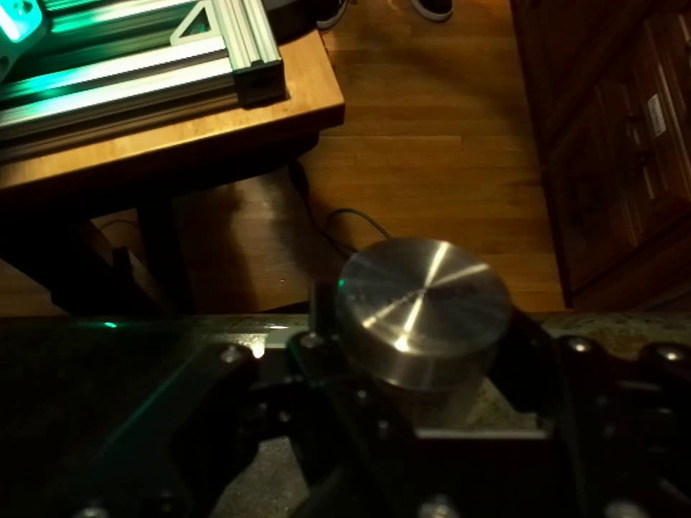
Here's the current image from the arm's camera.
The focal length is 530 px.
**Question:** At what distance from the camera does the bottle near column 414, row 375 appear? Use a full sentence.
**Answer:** The estimated depth of the bottle near column 414, row 375 from the camera is 131 mm.

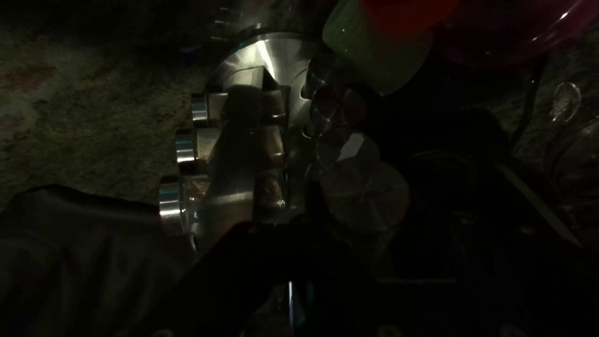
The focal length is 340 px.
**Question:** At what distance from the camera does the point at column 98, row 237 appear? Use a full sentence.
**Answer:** The estimated depth of the point at column 98, row 237 from the camera is 540 mm.

